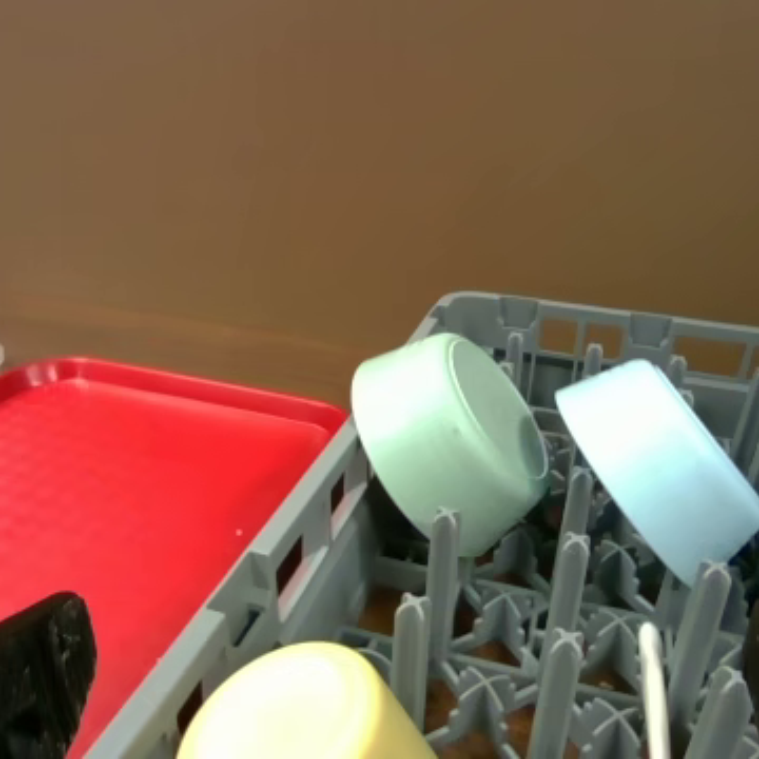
The cup at (x=682, y=492) left of the gripper? Answer yes or no. Answer: no
Given the gripper's current pointing direction, how far ahead of the fingertips is the grey rack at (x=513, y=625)? Answer: 7.0 in
How far is the cup at (x=682, y=492) in front of your fingers, counting only the gripper's forward direction? Answer: 6.9 in
Lateral shift needed to align the end effector with the grey rack? Answer: right 1.7 in
